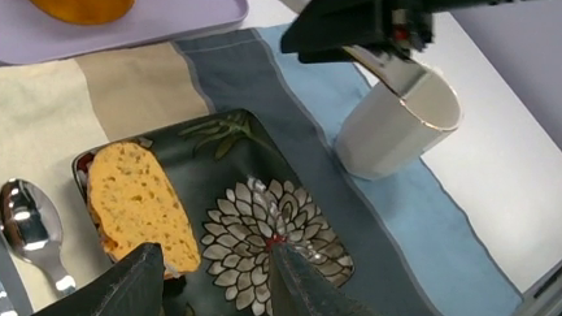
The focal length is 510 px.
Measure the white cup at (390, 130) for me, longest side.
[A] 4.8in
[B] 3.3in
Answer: A
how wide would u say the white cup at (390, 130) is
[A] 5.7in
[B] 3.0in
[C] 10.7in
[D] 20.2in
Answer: B
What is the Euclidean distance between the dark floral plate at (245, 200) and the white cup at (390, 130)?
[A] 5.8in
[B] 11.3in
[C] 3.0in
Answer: A
